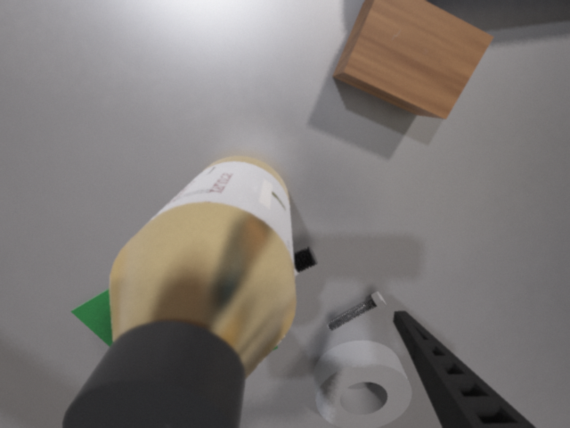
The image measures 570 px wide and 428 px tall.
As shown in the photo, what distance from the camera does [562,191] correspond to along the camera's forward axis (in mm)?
163

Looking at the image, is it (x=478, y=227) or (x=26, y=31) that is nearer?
(x=26, y=31)

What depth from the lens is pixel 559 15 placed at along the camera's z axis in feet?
0.43

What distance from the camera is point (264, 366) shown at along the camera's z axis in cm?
21.1

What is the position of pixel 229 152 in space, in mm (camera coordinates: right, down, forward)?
(-29, -32, 153)

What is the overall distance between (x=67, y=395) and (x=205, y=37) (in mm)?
266

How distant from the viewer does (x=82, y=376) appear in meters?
0.21

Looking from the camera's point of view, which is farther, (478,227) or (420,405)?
(420,405)

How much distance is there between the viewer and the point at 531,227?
17.1 centimetres

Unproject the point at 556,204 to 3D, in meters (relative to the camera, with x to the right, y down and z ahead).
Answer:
(0.154, -0.005, 0.166)

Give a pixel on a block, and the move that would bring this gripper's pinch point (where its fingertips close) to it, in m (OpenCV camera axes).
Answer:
(411,55), offset (0.036, -0.108, -0.020)

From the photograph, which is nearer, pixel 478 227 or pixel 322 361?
pixel 478 227

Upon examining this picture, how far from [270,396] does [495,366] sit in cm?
16.7

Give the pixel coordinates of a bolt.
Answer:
[358, 311]

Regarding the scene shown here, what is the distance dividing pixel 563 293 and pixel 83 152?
300 mm

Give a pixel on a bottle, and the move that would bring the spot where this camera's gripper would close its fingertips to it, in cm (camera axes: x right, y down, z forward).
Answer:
[196,304], offset (-3.2, -2.8, -7.0)

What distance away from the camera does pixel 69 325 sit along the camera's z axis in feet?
0.64

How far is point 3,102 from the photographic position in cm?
14.3

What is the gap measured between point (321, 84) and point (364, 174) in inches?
2.03

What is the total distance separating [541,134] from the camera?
151 mm
